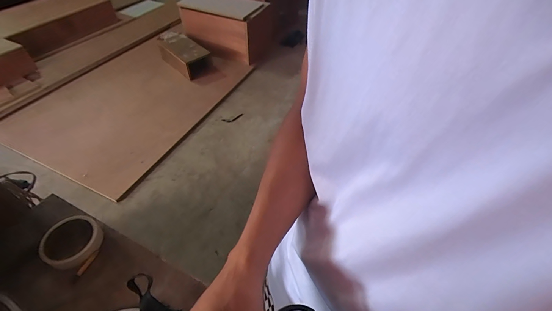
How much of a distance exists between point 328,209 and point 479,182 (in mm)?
172

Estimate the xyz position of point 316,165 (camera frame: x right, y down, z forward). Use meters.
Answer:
(0.047, 0.011, 0.315)

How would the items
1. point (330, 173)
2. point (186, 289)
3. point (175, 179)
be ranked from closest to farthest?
point (330, 173) → point (186, 289) → point (175, 179)

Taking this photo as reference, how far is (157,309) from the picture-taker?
35.6 cm

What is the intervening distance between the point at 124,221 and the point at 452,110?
1635 mm

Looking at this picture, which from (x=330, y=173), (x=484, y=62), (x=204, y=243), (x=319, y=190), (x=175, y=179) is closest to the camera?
(x=484, y=62)

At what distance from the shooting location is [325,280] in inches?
11.72

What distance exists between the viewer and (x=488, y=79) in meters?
0.149

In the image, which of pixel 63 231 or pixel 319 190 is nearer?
pixel 319 190

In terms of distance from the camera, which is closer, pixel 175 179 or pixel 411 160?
pixel 411 160

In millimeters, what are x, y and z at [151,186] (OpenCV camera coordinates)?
(-745, 186, 1626)

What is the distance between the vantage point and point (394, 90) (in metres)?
0.193

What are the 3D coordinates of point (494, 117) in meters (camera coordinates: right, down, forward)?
(0.122, -0.021, 0.151)

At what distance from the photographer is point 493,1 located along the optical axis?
0.141 m

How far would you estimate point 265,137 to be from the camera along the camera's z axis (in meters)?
1.929

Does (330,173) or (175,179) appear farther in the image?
(175,179)

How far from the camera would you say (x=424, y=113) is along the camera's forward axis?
7.14 inches

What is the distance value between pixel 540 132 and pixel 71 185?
6.628ft

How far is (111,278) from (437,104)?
0.535 m

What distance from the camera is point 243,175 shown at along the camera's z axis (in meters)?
1.711

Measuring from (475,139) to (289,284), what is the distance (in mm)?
312

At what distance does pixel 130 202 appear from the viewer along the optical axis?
155.8 centimetres

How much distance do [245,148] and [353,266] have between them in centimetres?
166.4
